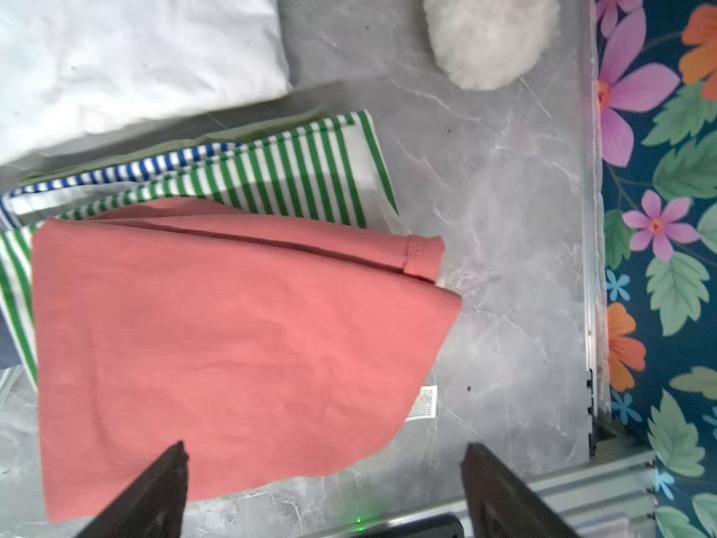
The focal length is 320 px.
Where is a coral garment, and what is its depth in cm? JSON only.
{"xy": [241, 333], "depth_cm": 19.4}
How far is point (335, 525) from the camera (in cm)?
31.5
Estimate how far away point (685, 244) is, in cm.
28.0
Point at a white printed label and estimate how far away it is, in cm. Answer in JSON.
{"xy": [429, 411], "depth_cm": 30.8}
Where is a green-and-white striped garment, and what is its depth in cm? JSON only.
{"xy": [310, 172], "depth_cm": 20.2}
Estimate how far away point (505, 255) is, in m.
0.29
